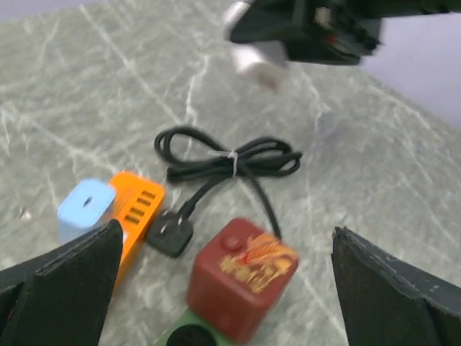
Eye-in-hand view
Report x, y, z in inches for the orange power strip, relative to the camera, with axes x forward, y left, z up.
(13.6, 3.5, -0.3)

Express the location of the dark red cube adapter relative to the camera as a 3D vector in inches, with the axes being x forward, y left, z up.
(9.7, -0.1, -2.0)

